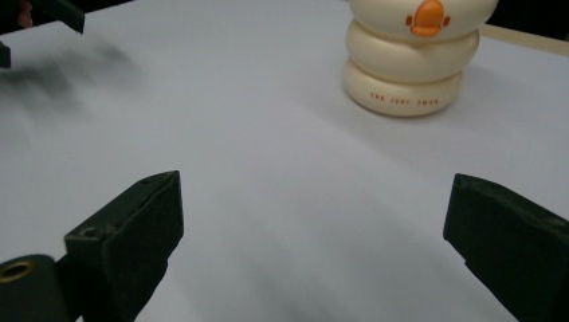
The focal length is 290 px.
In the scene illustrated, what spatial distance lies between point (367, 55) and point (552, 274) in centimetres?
19.6

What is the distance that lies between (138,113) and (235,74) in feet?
0.35

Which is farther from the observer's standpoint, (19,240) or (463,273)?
(19,240)

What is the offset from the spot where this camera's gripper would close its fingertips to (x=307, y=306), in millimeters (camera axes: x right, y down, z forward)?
(4, 69, 39)

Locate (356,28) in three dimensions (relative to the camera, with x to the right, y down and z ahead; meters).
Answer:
(0.057, -0.105, 0.230)

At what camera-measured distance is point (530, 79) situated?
0.28 metres

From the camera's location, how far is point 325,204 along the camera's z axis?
0.639ft

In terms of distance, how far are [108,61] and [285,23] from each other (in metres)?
0.24

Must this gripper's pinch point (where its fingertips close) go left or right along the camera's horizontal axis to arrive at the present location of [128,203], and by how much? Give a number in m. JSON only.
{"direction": "left", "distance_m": 0.046}

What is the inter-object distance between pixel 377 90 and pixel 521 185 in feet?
0.39

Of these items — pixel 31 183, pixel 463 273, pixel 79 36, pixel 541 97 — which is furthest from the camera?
pixel 79 36

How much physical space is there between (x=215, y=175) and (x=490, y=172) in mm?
197

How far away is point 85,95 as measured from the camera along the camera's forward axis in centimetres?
31.4

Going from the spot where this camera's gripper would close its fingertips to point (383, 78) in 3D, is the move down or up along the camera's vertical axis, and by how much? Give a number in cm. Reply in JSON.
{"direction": "up", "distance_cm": 7.2}

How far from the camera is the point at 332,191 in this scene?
20.2 centimetres

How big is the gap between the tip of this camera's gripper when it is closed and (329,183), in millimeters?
98

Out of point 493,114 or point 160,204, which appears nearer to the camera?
point 160,204

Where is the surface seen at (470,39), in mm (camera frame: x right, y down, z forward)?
(134, -87, 208)

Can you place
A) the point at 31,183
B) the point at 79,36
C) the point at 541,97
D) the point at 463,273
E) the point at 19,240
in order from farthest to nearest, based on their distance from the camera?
the point at 79,36 → the point at 541,97 → the point at 31,183 → the point at 19,240 → the point at 463,273

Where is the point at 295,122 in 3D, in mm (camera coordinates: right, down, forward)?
(10, -33, 256)

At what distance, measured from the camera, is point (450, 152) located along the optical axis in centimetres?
21.9

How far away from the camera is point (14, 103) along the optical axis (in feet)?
1.03

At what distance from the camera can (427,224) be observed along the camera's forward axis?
179 millimetres

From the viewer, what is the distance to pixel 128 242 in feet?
0.21

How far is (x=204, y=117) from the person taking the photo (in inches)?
10.64

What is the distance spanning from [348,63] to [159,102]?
0.19 m

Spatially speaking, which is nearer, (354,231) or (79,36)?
(354,231)
